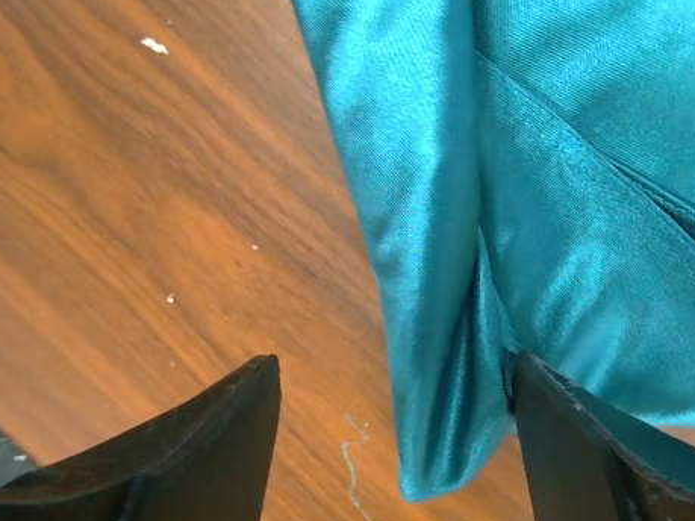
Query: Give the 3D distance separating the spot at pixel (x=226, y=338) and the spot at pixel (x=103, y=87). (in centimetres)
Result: 9.3
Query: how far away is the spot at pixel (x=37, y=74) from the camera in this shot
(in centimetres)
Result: 20.9
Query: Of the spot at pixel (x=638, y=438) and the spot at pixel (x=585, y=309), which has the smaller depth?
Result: spot at pixel (x=638, y=438)
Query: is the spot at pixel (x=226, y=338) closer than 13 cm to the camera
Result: No.
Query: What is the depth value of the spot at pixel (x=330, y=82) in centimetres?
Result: 14.7
